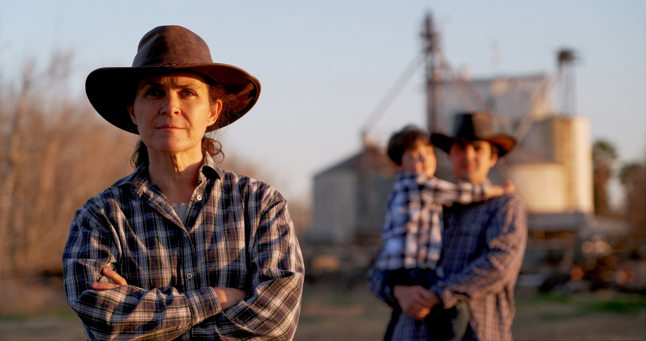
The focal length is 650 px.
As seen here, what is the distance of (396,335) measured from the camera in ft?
11.8

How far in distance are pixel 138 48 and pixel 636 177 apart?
54.5m

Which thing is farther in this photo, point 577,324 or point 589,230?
point 589,230

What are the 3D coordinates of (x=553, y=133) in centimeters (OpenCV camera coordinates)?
(1408, -228, 3953)

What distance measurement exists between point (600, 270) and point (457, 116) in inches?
845

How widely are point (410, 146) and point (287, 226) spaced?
1.74 meters

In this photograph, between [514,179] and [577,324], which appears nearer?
[577,324]

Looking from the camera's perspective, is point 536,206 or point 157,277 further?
point 536,206

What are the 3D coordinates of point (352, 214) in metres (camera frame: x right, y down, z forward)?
(1.66, 2.50, 36.94)

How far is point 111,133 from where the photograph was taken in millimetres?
25656

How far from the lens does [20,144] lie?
21.0 m

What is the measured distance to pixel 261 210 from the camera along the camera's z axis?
2621 millimetres

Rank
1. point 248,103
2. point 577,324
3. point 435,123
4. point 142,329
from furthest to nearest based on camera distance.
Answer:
point 435,123 → point 577,324 → point 248,103 → point 142,329

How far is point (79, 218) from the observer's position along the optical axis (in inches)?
99.5

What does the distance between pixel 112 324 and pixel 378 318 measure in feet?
47.0

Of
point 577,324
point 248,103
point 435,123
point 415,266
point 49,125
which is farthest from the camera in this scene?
point 435,123

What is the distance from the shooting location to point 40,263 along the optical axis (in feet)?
73.1

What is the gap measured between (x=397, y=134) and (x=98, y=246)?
2.32 metres

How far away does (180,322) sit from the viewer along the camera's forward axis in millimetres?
2312

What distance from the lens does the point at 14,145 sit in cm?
2056

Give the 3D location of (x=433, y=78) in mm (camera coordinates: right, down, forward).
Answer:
(4862, -4041, 28438)

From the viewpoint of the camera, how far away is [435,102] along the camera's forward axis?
28156 millimetres

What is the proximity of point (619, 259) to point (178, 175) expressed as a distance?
90.7 feet
